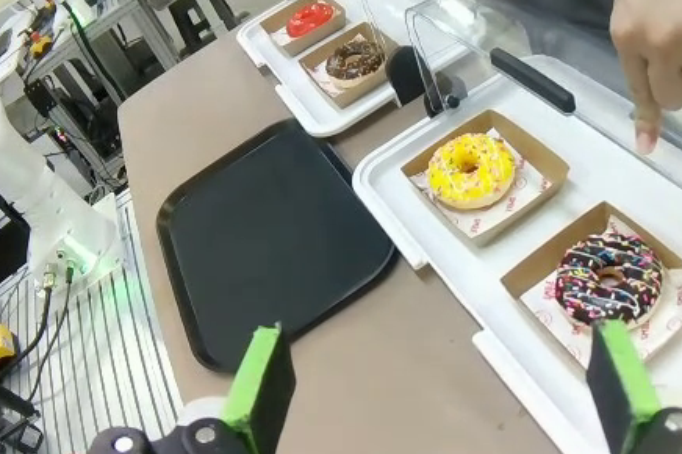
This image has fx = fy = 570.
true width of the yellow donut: 3.5 inches
